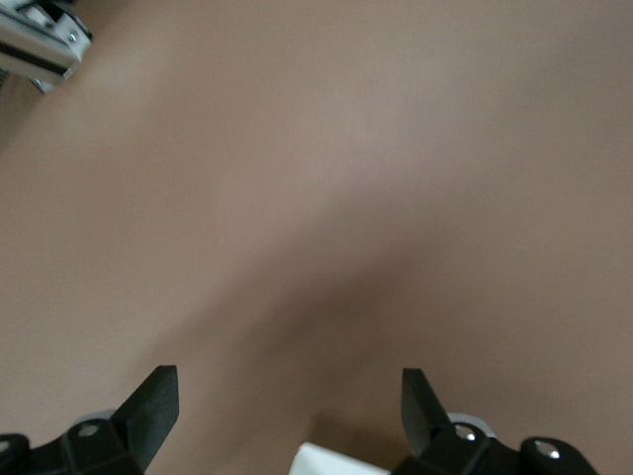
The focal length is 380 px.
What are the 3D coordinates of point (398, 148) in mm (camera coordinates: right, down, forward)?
(76, -86, 366)

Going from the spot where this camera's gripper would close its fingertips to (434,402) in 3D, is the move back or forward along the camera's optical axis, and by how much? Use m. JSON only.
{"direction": "back", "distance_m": 0.042}

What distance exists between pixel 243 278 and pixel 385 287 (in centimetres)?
14.6

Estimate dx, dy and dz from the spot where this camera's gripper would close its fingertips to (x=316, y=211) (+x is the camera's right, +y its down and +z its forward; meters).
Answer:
(0.008, -0.087, 0.219)

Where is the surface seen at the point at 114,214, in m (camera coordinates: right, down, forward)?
(-0.219, -0.026, 0.406)

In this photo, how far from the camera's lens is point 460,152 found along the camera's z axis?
36.0 centimetres

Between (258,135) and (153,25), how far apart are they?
151mm

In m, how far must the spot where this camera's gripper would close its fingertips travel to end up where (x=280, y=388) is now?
0.27

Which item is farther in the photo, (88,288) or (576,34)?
(88,288)

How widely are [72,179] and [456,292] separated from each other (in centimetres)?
41.7

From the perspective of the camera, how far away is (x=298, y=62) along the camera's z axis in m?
0.37

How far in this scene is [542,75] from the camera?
0.34 metres

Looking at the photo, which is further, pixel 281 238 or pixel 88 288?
pixel 88 288

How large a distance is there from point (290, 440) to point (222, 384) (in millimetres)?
97

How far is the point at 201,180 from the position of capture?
0.39 metres

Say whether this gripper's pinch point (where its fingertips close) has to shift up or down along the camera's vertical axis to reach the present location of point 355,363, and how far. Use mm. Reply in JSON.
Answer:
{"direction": "down", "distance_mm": 70}

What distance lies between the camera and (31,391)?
1.461 ft

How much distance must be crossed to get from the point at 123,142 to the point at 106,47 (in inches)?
3.71

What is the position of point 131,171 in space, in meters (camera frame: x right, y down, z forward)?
(-0.197, -0.070, 0.398)

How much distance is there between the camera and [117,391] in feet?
1.42

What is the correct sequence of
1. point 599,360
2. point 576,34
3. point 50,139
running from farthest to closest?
point 50,139, point 599,360, point 576,34

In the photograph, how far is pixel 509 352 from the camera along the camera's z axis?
0.38 meters

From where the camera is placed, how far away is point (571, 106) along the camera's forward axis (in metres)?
0.34

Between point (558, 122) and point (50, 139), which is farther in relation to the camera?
point (50, 139)

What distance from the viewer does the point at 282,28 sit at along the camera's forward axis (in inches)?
14.29

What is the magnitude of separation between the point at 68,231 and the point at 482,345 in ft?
1.49

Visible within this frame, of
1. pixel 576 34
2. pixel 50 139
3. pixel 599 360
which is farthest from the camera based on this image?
pixel 50 139
